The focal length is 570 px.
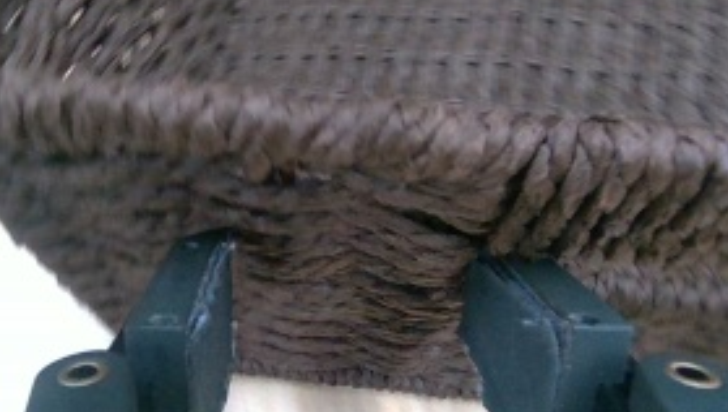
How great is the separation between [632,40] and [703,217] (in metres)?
0.183

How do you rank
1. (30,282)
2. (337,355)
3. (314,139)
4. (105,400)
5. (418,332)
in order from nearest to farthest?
(105,400) → (314,139) → (418,332) → (337,355) → (30,282)

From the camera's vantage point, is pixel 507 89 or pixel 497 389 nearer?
pixel 497 389

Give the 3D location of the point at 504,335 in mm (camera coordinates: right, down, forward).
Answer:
(21, 19, 86)

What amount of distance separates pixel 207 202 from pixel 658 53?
0.215 m

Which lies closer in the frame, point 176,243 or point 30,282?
point 176,243

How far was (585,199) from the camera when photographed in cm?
8.5

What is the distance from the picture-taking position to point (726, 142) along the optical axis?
8.2 cm

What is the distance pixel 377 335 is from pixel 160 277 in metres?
0.069

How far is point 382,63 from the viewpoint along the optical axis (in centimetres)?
23.9

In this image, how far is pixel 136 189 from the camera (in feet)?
0.294

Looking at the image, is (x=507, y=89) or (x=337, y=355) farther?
(x=507, y=89)

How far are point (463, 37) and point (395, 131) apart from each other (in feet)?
0.600

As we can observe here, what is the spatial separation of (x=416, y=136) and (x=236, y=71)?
174 mm

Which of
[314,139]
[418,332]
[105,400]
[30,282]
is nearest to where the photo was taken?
[105,400]

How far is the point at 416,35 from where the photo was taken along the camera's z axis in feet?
0.812

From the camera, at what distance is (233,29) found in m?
0.244

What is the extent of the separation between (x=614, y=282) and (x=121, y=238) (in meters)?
0.088

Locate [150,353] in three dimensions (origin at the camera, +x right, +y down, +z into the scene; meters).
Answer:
(-0.026, 0.018, 0.066)

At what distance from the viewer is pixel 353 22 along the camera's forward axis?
0.824 ft

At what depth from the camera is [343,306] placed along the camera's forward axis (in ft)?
0.395

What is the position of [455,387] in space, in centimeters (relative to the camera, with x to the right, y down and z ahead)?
(2.6, 5.3, 16.6)

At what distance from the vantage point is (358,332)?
0.447ft
